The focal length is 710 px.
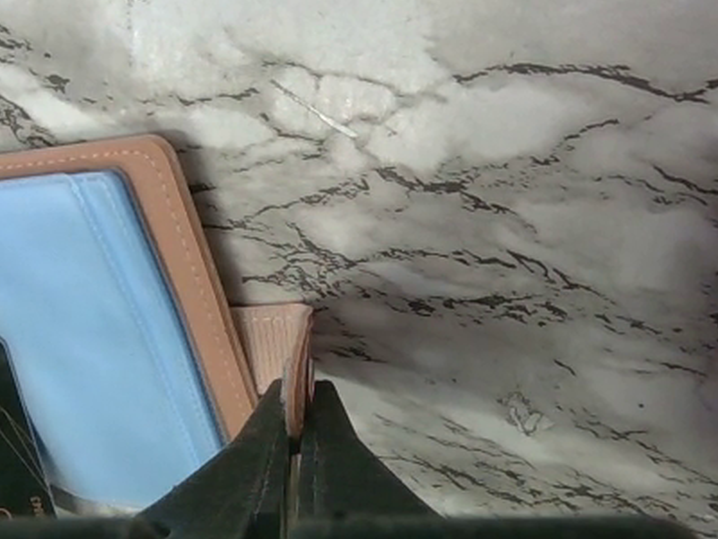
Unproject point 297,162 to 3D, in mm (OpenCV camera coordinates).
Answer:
(-12, -20, 134)

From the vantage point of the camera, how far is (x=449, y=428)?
0.15 m

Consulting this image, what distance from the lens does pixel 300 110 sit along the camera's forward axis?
5.07 inches

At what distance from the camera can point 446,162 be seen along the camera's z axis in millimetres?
125

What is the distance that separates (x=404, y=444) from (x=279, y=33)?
9.3 centimetres

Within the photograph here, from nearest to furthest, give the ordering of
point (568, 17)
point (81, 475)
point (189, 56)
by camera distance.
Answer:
point (568, 17) → point (189, 56) → point (81, 475)

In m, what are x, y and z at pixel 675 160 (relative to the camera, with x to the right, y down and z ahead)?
(0.050, -0.017, 0.113)

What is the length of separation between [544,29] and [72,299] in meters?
0.11

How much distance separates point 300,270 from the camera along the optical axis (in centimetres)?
14.6

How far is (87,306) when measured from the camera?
15.6 centimetres

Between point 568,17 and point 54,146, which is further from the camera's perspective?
point 54,146

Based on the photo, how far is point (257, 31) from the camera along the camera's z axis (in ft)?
0.41

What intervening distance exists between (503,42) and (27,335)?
128 millimetres

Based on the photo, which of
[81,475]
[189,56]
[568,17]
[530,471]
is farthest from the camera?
[81,475]

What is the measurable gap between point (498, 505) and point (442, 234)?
0.07 m

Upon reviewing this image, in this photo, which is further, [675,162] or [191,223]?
[191,223]

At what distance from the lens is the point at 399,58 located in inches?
4.68

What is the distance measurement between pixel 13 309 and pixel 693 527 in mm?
161

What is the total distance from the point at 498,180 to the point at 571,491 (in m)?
0.07

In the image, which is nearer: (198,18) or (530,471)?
(198,18)

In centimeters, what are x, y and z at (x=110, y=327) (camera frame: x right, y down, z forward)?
(-5.6, 1.3, 15.7)

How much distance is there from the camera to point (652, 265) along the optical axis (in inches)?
4.82

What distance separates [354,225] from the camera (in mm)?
137
